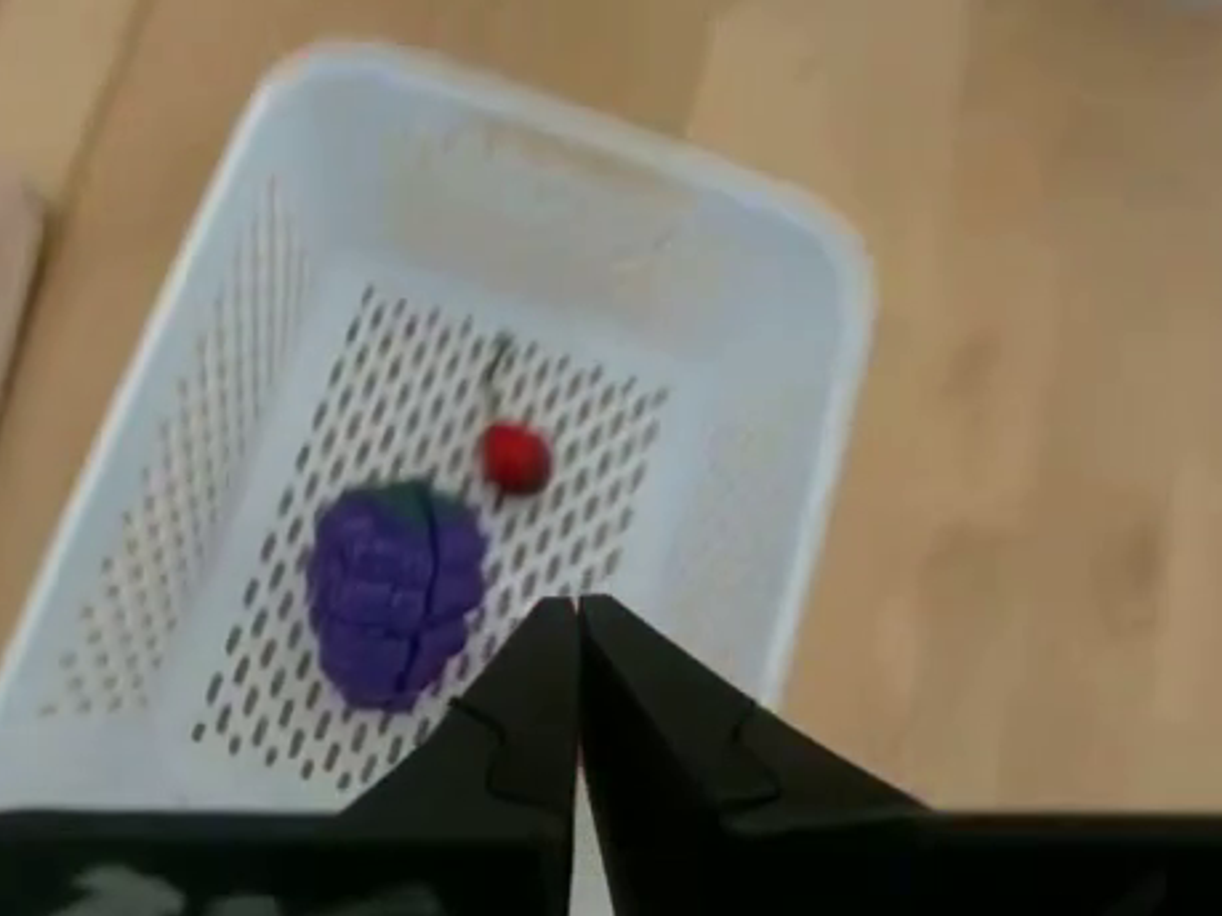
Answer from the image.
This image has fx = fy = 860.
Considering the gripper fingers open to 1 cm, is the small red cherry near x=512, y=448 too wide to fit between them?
yes
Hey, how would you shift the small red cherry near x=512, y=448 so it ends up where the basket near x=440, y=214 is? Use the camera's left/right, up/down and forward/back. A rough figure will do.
left 2 cm / up 7 cm / back 0 cm
